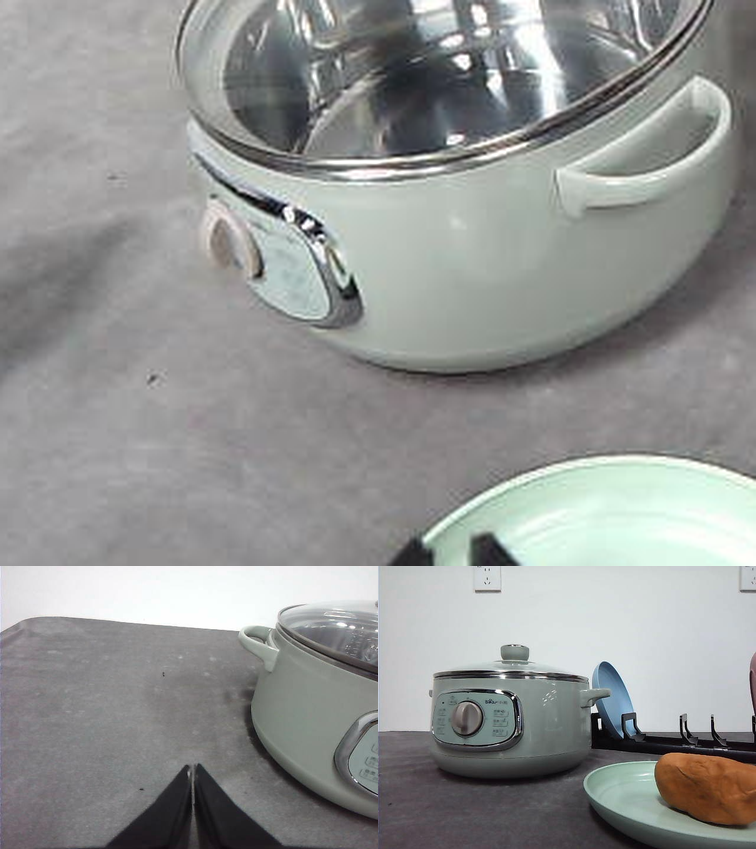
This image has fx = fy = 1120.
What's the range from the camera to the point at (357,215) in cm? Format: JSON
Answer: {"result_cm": 43.4}
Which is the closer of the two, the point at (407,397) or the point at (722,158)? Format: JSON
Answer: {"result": "point at (722,158)"}
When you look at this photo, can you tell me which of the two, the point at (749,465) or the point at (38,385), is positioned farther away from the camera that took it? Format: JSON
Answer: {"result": "point at (38,385)"}
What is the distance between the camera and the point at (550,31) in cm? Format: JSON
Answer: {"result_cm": 56.5}
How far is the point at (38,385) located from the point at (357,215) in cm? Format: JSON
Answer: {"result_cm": 23.9}
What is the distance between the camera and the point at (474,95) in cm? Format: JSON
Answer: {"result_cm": 56.8}
